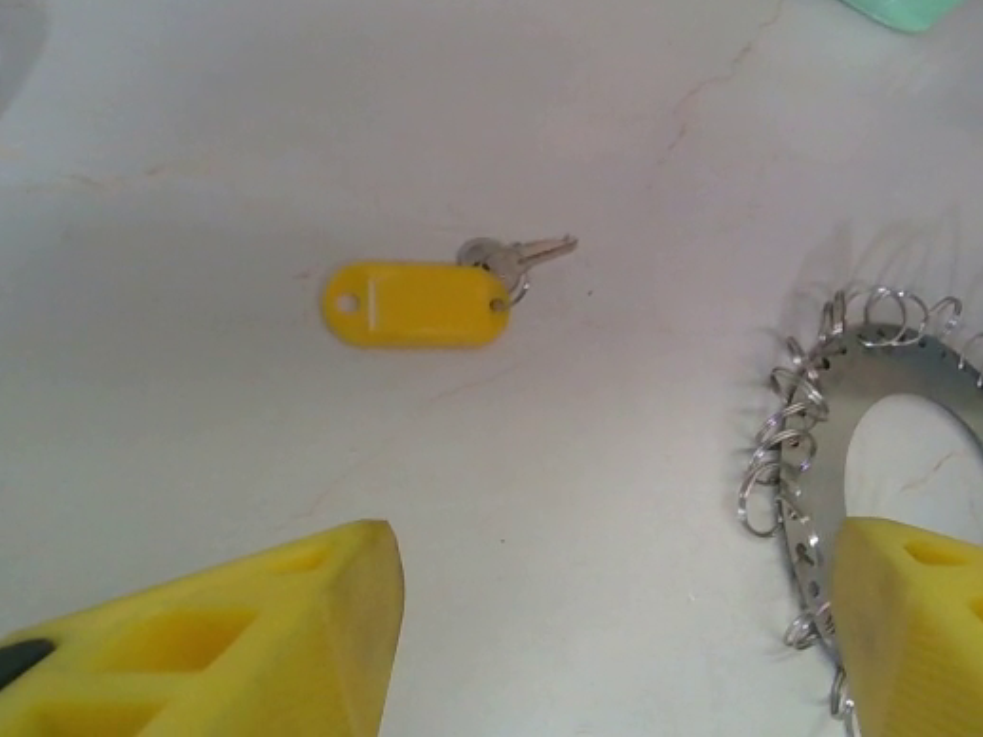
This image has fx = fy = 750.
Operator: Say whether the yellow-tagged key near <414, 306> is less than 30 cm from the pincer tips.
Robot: Yes.
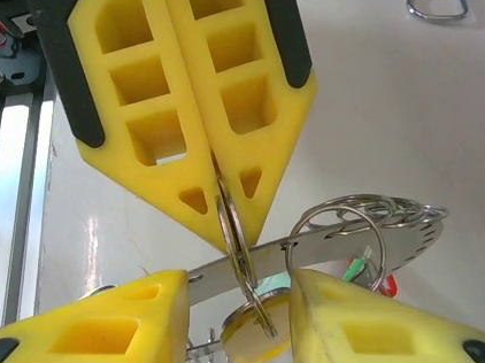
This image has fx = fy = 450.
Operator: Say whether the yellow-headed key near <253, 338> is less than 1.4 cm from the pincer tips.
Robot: No.
